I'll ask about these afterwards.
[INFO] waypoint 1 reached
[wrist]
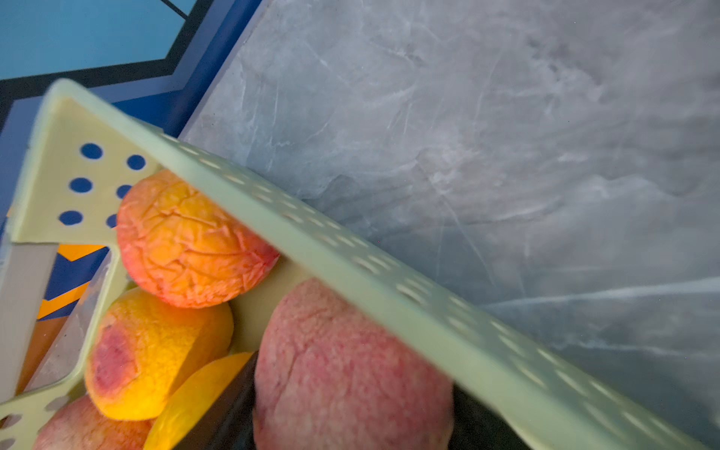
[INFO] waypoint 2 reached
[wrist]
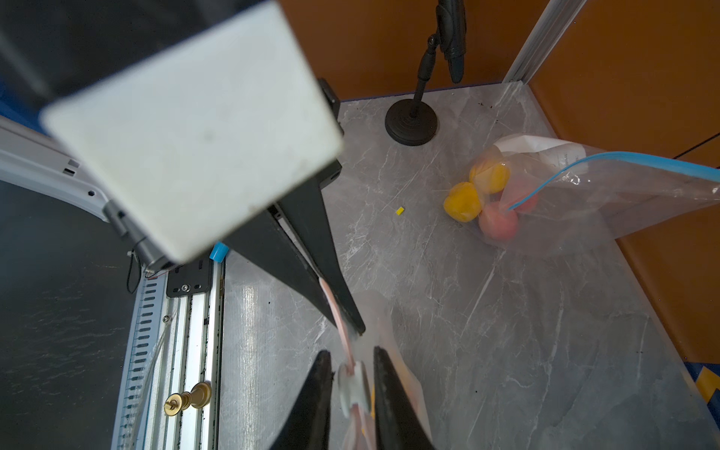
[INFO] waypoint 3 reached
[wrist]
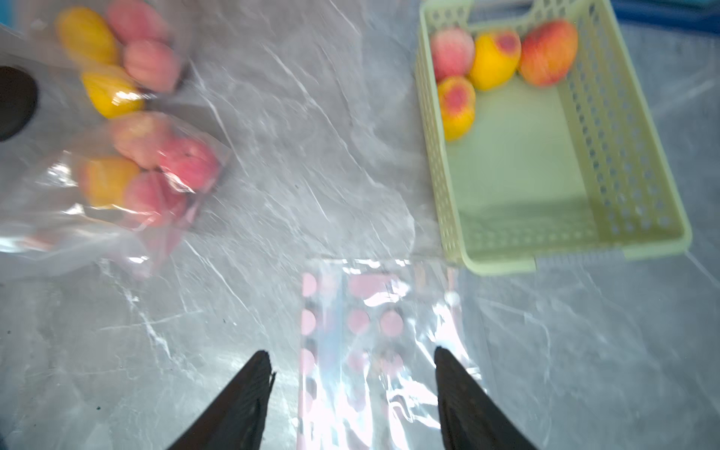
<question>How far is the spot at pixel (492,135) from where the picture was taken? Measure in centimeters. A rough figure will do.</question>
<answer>around 34cm</answer>
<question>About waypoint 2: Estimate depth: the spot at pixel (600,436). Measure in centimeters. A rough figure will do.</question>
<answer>around 36cm</answer>
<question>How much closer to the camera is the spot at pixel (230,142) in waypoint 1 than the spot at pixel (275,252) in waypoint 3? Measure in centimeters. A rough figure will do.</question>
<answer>16cm</answer>
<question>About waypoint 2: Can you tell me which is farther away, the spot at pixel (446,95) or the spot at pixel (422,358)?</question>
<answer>the spot at pixel (446,95)</answer>
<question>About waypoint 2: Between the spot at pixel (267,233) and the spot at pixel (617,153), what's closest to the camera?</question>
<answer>the spot at pixel (267,233)</answer>
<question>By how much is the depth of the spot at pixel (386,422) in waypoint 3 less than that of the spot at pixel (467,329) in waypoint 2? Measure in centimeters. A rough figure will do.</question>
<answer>12cm</answer>
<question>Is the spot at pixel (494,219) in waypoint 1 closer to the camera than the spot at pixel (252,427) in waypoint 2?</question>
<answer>yes</answer>
